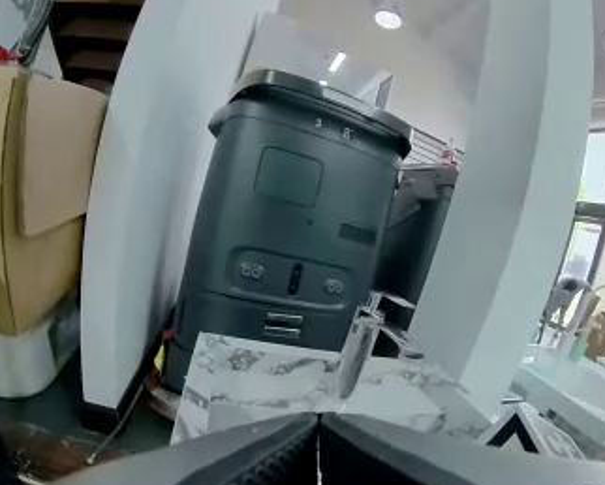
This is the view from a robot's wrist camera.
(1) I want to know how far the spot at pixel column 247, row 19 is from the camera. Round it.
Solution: 127 cm
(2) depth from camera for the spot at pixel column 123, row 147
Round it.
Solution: 54 cm
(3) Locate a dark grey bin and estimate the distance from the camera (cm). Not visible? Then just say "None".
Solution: column 295, row 230, 72 cm
